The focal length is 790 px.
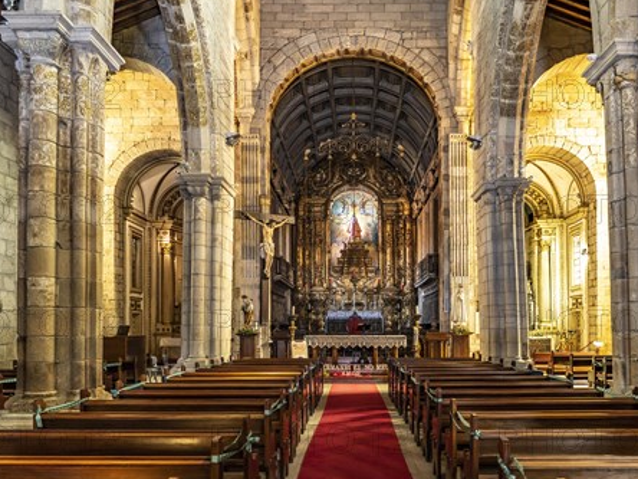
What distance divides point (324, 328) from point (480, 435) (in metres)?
26.9

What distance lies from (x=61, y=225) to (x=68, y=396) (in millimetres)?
1539

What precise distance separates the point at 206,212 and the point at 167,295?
11180 millimetres

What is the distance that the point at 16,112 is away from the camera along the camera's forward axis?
14064 mm

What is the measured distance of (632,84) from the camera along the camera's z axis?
7685 millimetres

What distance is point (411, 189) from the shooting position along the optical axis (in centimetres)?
3333

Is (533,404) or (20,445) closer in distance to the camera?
(20,445)

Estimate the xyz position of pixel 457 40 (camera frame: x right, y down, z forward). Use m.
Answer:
(3.42, -4.89, 19.51)

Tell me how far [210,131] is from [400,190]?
65.8ft

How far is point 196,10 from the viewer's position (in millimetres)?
12911

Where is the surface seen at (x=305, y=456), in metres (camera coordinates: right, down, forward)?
(-0.14, 2.25, 8.21)

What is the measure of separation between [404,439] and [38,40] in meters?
5.80

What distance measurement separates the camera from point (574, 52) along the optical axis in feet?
55.5

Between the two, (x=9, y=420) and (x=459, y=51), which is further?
(x=459, y=51)

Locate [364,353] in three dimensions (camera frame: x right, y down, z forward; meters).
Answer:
(1.40, 3.50, 24.39)

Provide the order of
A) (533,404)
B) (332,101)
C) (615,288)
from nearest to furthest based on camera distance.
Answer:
(533,404) → (615,288) → (332,101)

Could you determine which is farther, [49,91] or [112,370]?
[112,370]

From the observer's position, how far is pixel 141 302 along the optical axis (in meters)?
22.2

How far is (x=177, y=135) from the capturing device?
18.9 metres

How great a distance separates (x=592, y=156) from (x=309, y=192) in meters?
16.1

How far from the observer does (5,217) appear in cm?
1357

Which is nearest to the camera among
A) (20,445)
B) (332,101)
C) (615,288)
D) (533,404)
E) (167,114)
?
(20,445)

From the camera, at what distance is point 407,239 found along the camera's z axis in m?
33.1
